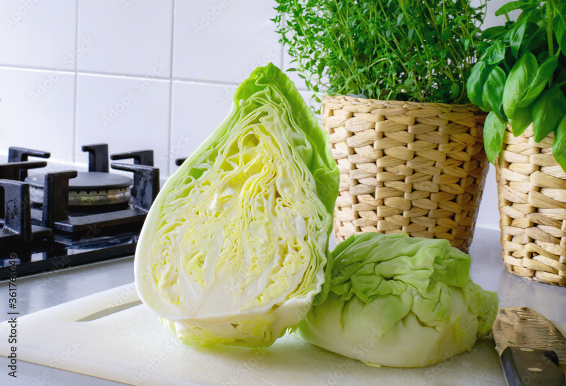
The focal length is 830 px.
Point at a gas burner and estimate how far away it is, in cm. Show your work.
Location: (87, 188)
Opposite edges: (29, 188), (129, 188)
Apparent size = 129 - 29 = 100 px
Real size ≈ 11.3 cm
Distance from the camera = focal length × real size / apparent size = 830 × 11.3 / 100 = 93.8 cm
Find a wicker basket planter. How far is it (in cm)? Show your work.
Location: (407, 167)
Opposite edges: (323, 128), (480, 198)
Apparent size = √((480 - 323)² + (198 - 128)²) = 172 px
Real size ≈ 16.3 cm
Distance from the camera = focal length × real size / apparent size = 830 × 16.3 / 172 = 78.7 cm
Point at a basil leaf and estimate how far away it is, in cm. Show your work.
Location: (519, 82)
Opposite edges: (505, 113), (531, 53)
Apparent size = √((531 - 505)² + (113 - 53)²) = 65 px
Real size ≈ 5.5 cm
Distance from the camera = focal length × real size / apparent size = 830 × 5.5 / 65 = 70.2 cm
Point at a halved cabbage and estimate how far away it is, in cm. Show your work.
Location: (243, 222)
Opposite edges: (198, 342), (293, 84)
Apparent size = √((293 - 198)² + (342 - 84)²) = 275 px
Real size ≈ 20.7 cm
Distance from the camera = focal length × real size / apparent size = 830 × 20.7 / 275 = 62.5 cm
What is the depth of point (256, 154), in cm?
64.5
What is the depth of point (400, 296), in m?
0.616
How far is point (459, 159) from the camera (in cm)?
78.0
